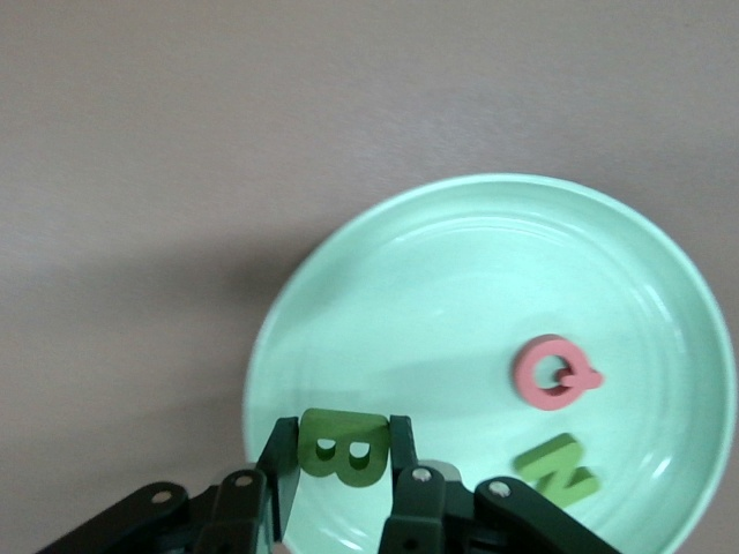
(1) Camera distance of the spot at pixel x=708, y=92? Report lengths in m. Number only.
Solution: 0.186
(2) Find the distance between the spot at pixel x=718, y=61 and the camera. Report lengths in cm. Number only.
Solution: 18.4
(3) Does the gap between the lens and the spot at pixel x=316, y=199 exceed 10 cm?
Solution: Yes.
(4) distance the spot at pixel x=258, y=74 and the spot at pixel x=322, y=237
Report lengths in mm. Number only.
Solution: 71
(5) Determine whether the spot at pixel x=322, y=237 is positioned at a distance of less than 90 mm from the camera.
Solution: No.
